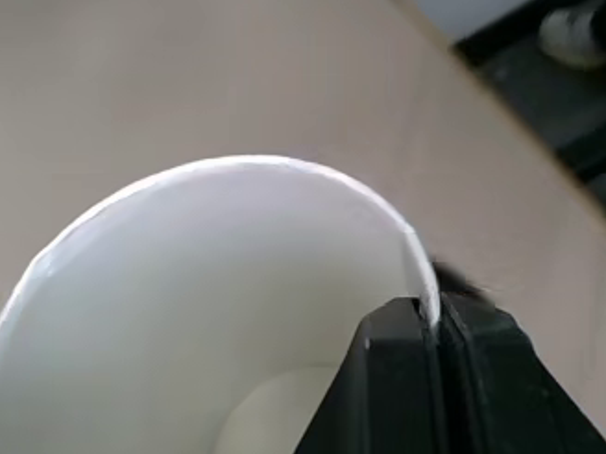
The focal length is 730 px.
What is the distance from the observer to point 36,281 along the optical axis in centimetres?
10.5

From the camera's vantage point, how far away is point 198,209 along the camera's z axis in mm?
106

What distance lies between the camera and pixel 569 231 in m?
0.279

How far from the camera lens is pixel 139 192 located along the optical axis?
0.345 ft

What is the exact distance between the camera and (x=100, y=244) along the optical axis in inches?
4.15

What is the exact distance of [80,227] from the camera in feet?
0.344

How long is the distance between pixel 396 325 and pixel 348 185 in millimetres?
25

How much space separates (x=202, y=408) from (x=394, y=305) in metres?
0.069

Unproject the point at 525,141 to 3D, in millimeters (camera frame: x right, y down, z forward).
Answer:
(94, -36, 304)

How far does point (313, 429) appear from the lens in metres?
0.069

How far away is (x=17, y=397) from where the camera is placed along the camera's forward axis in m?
0.103

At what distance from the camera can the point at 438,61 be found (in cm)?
33.6

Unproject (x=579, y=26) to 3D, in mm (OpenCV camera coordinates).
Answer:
(399, -290, 1042)

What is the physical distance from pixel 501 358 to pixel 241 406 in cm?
8.7

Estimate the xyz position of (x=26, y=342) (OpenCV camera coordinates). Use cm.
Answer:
(-3.9, 1.7, 10.5)

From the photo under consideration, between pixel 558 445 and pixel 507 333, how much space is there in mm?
15
